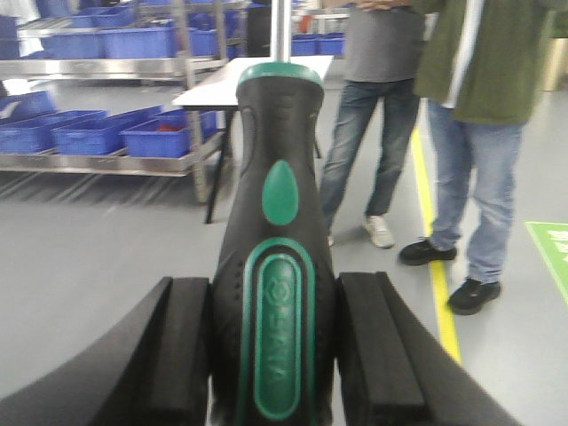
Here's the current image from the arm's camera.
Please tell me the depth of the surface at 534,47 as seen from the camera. The depth is 51in.
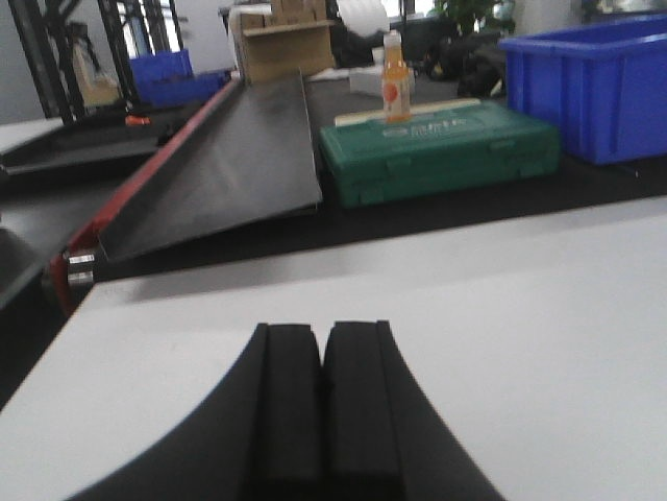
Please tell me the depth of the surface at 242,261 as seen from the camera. The depth is 30in.
